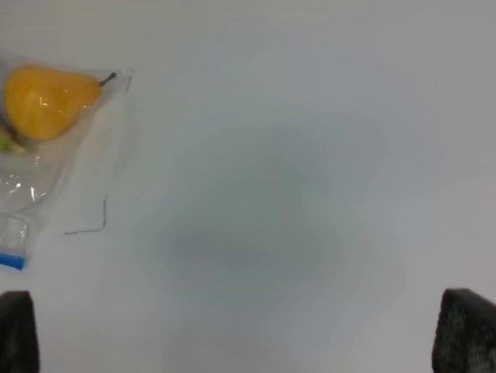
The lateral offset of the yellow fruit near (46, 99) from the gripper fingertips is 16.3cm left.
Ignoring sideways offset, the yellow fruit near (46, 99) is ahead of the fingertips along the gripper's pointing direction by 39.8cm.
